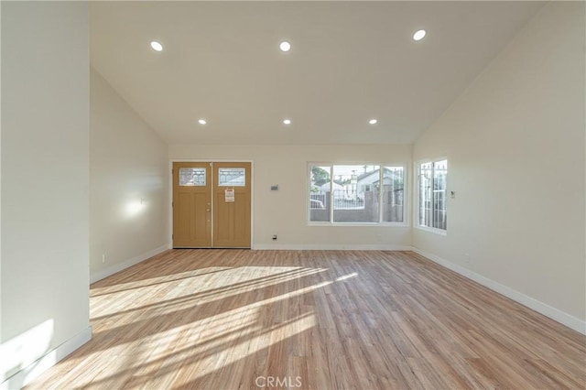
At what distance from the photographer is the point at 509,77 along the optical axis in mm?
3207

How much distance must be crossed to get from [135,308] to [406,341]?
9.37ft

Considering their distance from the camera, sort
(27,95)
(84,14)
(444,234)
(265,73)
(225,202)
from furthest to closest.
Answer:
(225,202), (444,234), (265,73), (84,14), (27,95)

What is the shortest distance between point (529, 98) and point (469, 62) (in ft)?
3.17

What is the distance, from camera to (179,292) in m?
3.28

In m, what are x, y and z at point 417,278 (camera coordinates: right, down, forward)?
(1.93, 1.30, 3.85)

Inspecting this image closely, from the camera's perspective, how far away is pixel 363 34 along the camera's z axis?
10.4ft

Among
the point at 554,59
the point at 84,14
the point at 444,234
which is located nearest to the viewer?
the point at 84,14

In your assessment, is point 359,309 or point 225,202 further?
point 225,202

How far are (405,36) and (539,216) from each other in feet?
8.76

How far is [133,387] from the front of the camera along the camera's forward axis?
1.66 m

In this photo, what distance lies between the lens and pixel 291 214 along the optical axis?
5.83 metres

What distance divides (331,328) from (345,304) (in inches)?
23.3

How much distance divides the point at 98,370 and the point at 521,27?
545 cm

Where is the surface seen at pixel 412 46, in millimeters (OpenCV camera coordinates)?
(1586, -1974, 3303)

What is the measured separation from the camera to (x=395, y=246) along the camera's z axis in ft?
19.0

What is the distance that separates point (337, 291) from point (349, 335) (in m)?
1.06

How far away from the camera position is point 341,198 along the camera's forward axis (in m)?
5.95

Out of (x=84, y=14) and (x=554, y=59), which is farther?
(x=554, y=59)

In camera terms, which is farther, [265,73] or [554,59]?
[265,73]

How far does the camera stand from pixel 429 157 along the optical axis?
5.10 metres

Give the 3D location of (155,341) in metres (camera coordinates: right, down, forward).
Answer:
(-1.20, 1.28, 2.17)

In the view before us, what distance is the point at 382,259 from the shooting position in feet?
16.4
